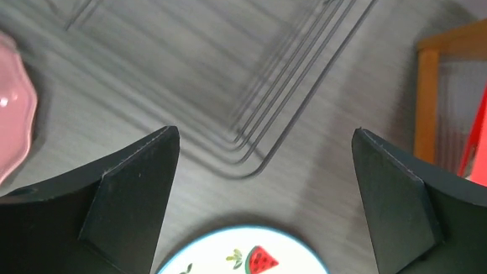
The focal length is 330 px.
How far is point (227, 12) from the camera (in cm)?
35.6
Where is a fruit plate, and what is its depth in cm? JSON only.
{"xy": [238, 260], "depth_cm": 33.7}
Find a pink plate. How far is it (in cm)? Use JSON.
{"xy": [18, 92], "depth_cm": 30.4}
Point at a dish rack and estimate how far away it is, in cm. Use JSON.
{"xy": [207, 7], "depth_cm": 35.2}
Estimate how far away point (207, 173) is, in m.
0.345
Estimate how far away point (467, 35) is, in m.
0.317
